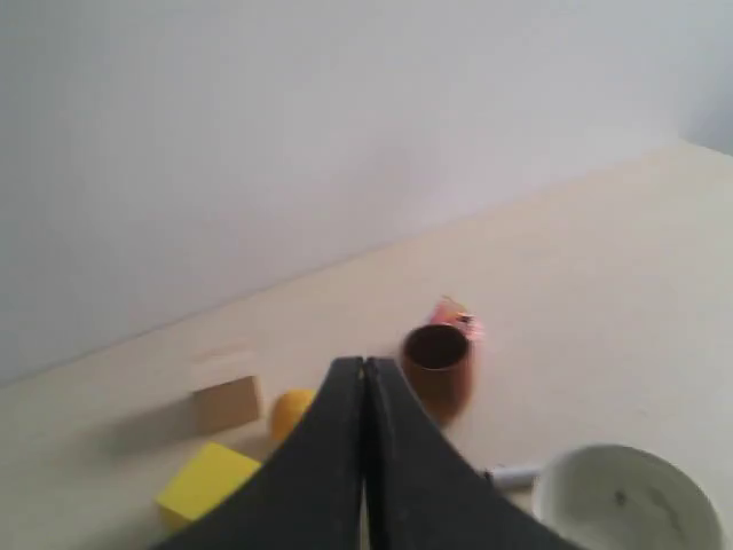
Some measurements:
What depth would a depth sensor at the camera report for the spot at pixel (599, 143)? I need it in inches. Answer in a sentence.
I'd estimate 35.9 inches.
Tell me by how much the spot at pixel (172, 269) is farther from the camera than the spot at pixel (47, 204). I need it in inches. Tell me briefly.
4.1 inches more distance.
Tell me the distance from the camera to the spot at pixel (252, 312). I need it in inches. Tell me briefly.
Around 27.7 inches.
